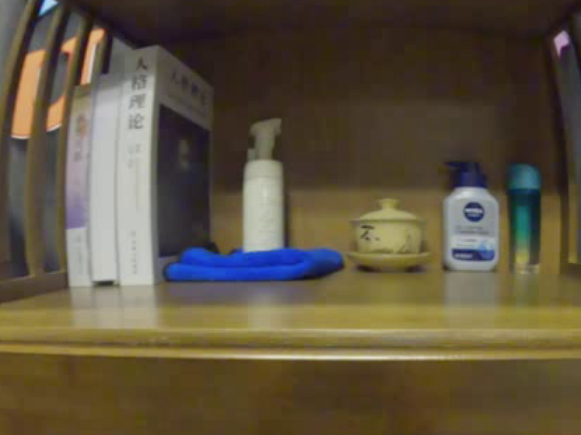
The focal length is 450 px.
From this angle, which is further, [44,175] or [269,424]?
[44,175]

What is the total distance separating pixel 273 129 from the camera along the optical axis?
50.9 cm

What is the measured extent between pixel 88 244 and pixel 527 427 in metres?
0.395

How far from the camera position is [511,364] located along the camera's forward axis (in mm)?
147

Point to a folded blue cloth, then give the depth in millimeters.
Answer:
(252,265), 392 millimeters

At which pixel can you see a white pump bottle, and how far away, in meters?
(263, 186), 0.487 meters

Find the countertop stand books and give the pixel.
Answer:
(140, 171)

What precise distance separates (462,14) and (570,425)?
20.47 inches

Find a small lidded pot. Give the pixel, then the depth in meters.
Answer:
[387,234], 0.430 meters

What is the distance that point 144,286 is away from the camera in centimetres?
38.0

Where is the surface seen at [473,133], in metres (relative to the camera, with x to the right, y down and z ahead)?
(0.207, -0.124, 0.494)

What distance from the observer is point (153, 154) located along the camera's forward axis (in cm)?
40.4

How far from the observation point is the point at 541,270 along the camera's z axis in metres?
0.461

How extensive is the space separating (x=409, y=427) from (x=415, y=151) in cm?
40.8

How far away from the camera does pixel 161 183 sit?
1.375ft

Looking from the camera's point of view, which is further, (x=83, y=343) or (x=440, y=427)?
(x=83, y=343)

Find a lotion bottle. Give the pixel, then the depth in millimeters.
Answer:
[472,220], 452 millimeters

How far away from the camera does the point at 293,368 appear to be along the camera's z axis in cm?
16.2

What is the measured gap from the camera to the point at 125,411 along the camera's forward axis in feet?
0.563

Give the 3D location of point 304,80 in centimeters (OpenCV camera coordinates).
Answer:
(1.3, -19.8, 53.5)

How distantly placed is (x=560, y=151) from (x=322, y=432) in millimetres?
475

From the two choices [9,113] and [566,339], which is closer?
[566,339]
